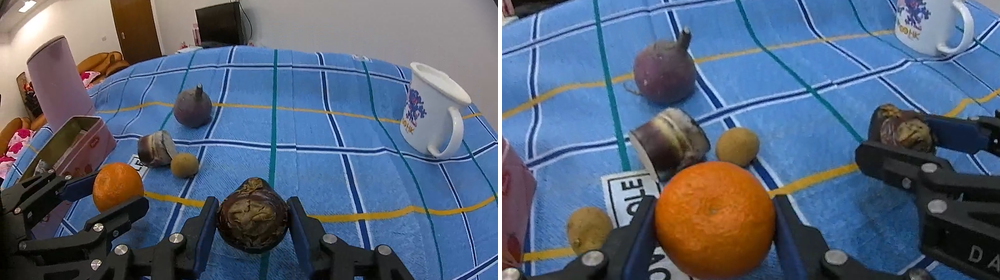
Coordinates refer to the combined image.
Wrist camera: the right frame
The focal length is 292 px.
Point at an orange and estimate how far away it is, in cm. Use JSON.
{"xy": [715, 220], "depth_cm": 9.4}
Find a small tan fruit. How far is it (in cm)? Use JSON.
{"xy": [589, 229], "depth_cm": 13.0}
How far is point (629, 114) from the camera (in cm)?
22.3
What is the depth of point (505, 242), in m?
0.122
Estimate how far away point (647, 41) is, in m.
0.277
